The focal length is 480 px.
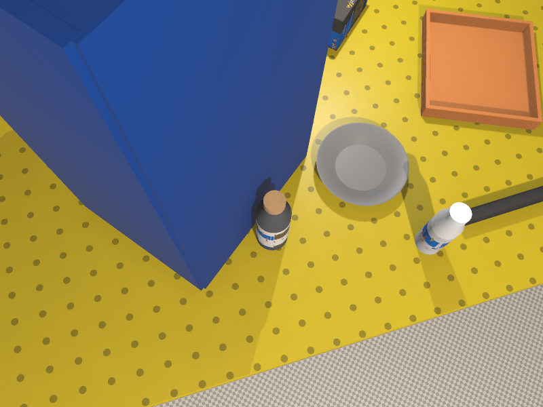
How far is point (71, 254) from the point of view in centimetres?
74.4

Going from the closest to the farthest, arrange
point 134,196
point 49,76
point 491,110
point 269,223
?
1. point 49,76
2. point 134,196
3. point 269,223
4. point 491,110

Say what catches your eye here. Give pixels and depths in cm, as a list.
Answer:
- bottle [442,228]: 66.7 cm
- tray [479,70]: 88.8 cm
- plate [362,164]: 80.9 cm

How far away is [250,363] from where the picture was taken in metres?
0.691

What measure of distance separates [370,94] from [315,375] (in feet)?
2.888

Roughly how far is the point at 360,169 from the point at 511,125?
28.7cm

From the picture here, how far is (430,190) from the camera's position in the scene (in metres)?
0.799

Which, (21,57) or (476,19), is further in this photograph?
(476,19)

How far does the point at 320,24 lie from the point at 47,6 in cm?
32.1

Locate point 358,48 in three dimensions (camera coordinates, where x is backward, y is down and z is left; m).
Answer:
(-0.903, -0.293, -0.163)

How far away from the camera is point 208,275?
0.695 m

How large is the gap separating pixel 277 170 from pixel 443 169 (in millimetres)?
307

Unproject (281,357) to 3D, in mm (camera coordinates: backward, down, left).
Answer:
(-695, 224, -14)

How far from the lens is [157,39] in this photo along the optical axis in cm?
26.5

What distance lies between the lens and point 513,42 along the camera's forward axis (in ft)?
2.997

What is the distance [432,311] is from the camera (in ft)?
2.380

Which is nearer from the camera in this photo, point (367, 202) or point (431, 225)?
point (431, 225)

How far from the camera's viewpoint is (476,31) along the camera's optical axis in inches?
36.26
